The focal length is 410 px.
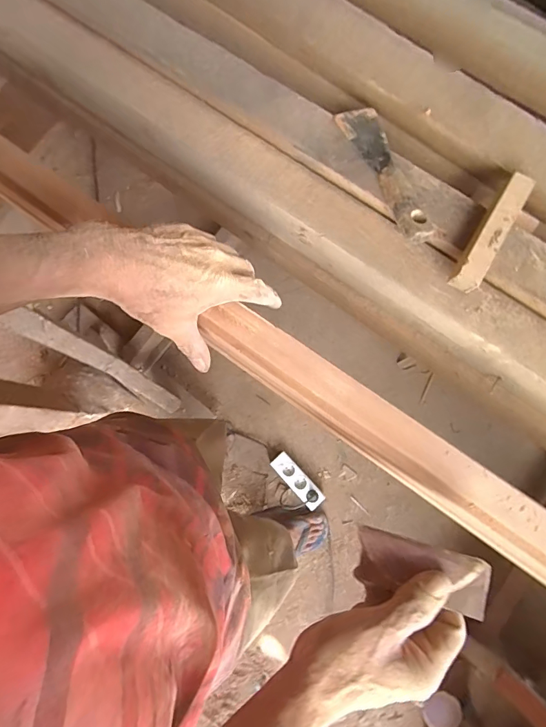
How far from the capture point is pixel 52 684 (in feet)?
0.598

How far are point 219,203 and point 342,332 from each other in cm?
92.3

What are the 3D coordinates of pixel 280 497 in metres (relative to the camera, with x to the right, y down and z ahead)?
(0.023, 0.415, 1.276)

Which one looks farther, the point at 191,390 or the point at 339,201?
the point at 191,390

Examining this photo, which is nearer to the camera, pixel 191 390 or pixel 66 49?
pixel 66 49

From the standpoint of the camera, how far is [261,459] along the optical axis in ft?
4.323

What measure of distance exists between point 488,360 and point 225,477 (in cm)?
102.0

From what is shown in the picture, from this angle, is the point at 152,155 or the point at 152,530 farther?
the point at 152,155

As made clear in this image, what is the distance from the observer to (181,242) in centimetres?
34.4

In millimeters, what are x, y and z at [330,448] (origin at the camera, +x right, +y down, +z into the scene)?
(182, 270, 1308)

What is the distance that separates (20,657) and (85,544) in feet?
0.292

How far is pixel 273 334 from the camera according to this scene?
15.29 inches

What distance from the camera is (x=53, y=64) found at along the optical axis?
0.517 metres

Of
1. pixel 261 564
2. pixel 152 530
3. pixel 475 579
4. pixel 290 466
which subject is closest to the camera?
pixel 475 579

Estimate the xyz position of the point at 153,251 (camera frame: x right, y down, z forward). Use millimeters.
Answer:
(-94, -89, 326)

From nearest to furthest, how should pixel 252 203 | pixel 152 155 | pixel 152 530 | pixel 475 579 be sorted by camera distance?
pixel 475 579 → pixel 152 530 → pixel 252 203 → pixel 152 155

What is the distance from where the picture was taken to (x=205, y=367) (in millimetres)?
407

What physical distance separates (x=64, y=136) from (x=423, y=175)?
1.719 feet

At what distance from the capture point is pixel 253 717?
308 millimetres

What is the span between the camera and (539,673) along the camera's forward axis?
3.983 feet

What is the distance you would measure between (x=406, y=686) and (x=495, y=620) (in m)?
1.137

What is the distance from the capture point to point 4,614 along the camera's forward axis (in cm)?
18.3

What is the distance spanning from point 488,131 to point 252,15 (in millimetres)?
293
